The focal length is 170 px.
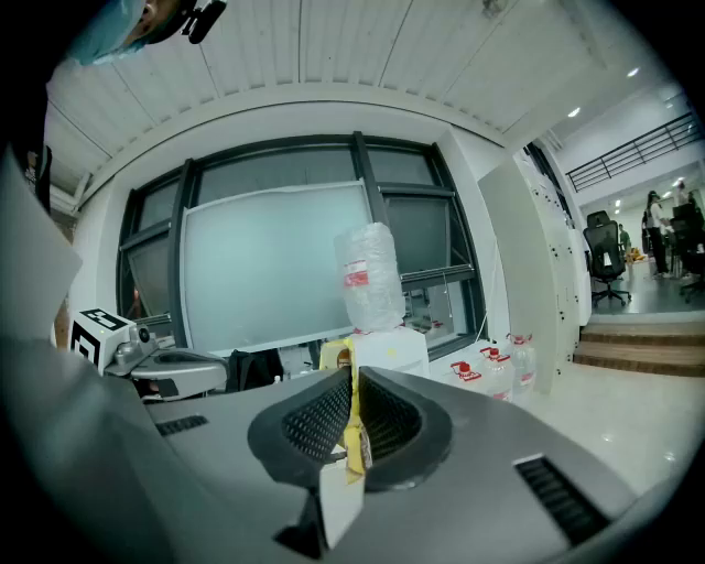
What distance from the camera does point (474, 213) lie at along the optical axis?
4.517 feet

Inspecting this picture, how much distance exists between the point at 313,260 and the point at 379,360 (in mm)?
904

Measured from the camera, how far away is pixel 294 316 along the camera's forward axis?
1.193m

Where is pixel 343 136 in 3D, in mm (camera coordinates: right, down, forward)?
(-115, -1499, 1388)

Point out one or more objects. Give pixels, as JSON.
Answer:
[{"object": "flat yellow snack packet", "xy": [355, 440]}]

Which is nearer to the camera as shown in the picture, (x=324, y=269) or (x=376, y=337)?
(x=376, y=337)

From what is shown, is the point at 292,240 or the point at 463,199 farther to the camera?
the point at 463,199

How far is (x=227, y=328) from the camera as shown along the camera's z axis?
1.081m

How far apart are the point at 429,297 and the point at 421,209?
105.2 cm

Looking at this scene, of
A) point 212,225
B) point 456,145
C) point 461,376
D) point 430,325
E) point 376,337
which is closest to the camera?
point 376,337

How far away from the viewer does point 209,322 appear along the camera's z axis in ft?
3.462

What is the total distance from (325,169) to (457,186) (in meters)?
1.405

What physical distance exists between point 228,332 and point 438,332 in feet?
7.312

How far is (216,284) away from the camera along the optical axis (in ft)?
3.590

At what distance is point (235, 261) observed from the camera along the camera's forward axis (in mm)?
1141

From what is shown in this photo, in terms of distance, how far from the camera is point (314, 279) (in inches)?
49.04

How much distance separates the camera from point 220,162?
47.09 inches

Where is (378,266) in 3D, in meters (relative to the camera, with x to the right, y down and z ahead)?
(0.098, -0.064, 0.667)
